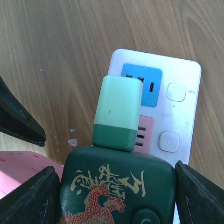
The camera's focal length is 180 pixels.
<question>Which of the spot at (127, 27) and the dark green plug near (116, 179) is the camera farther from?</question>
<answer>the spot at (127, 27)</answer>
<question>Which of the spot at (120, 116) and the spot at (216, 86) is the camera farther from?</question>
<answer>the spot at (216, 86)</answer>
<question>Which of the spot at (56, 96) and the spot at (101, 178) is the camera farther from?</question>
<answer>the spot at (56, 96)</answer>
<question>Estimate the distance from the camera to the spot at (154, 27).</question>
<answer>0.193m or so.</answer>
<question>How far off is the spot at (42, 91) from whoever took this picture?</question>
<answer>Maybe 0.189m.</answer>
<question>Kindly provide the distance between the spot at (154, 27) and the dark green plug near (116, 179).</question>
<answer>My estimate is 0.168m.</answer>
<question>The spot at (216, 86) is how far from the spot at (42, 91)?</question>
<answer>approx 0.177m</answer>
